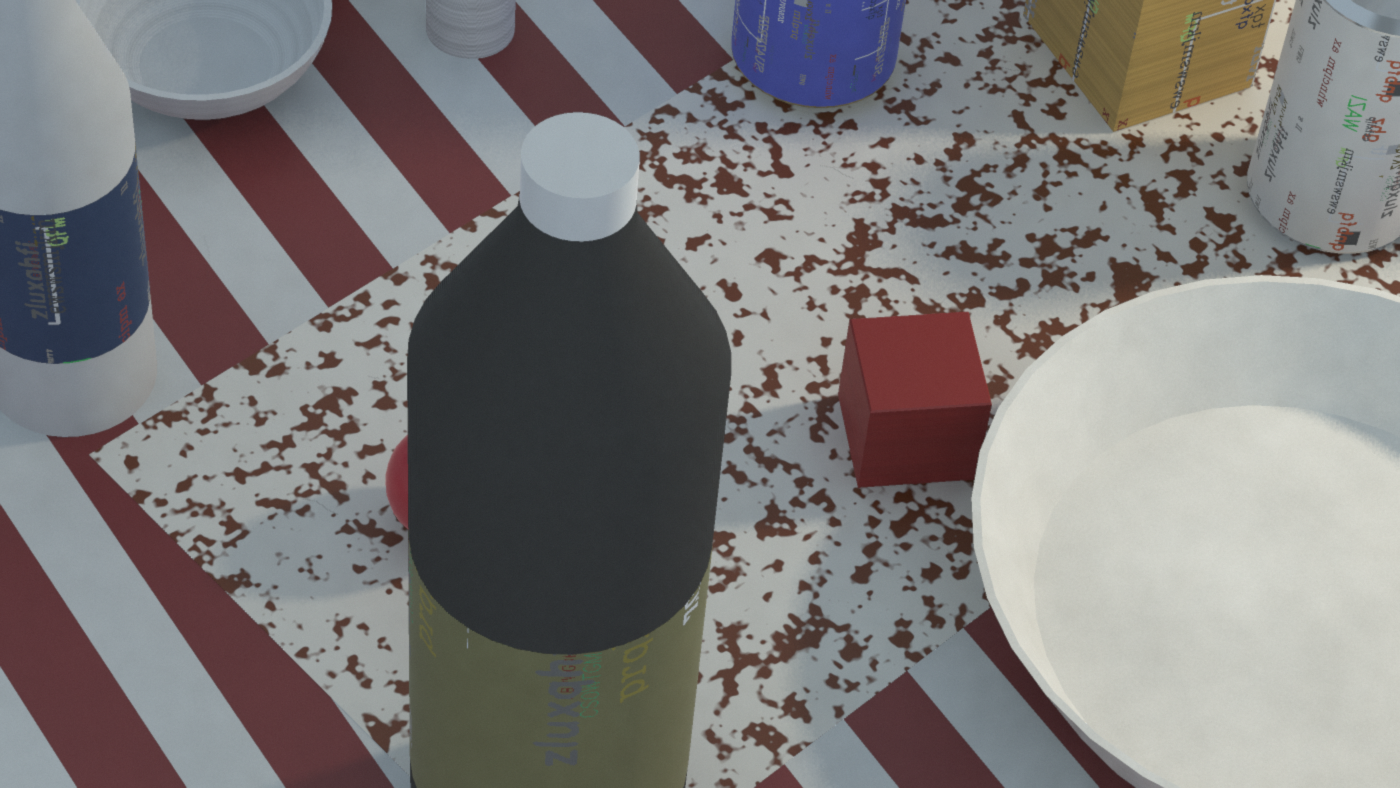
The camera sees the surface at column 1203, row 458 at a depth of 116.8 cm.
The distance from the camera to the bottle seen at column 562, row 487 is 85.3 cm.
Along the camera's viewing axis, the block seen at column 913, row 399 is 112.6 cm out.
The surface at column 471, row 675 has a depth from the camera of 93.1 cm.
The surface at column 274, row 95 lies at roughly 122.9 cm from the camera.
From the lens, the surface at column 458, row 312 is about 85.5 cm away.
The segment joining the bowl seen at column 210, row 50 and the bottle seen at column 562, row 487 has a length of 47.1 cm.
